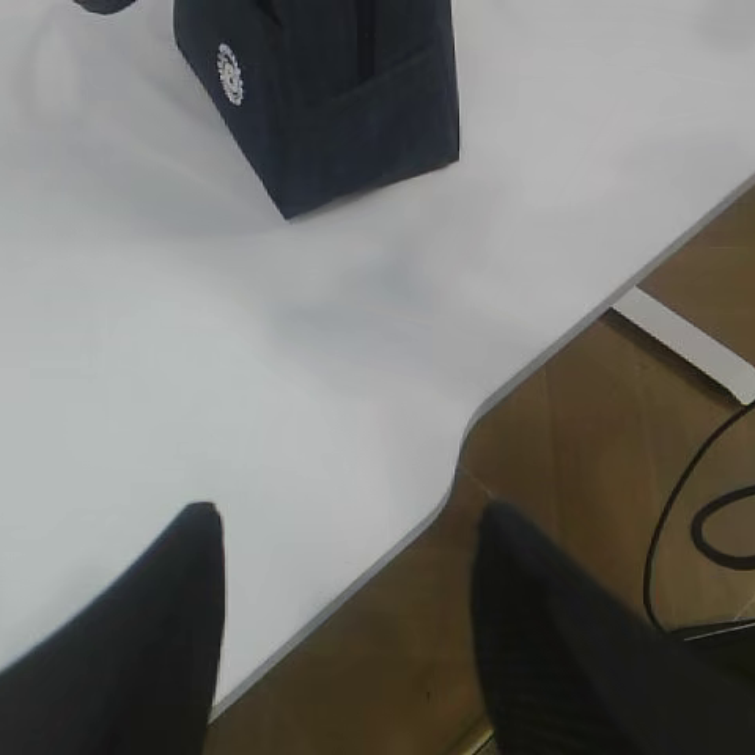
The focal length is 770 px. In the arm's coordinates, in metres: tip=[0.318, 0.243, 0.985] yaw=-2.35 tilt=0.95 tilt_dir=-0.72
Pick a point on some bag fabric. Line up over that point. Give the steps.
Bag fabric: pixel (334, 93)
Spot straight below the gripper: (379, 747)
Error right in the image ≈ -0.016 m
Error up in the image ≈ 0.313 m
Image right, in the arm's axes = (cos(yaw), sin(yaw)) = (cos(-2.35), sin(-2.35)) = (-0.703, -0.711)
Image up, in the arm's axes = (-sin(yaw), cos(yaw)) = (0.711, -0.703)
Move = error right × image right + error up × image up = -0.016 × (-0.703, -0.711) + 0.313 × (0.711, -0.703) = (0.234, -0.209) m
New position = tip + move = (0.318, 0.243) + (0.234, -0.209) = (0.552, 0.034) m
Length of the move = √(0.234² + (-0.209)²) = 0.314 m
Lined up already (within 0.02 m)? 0.314 ≥ 0.02, so no
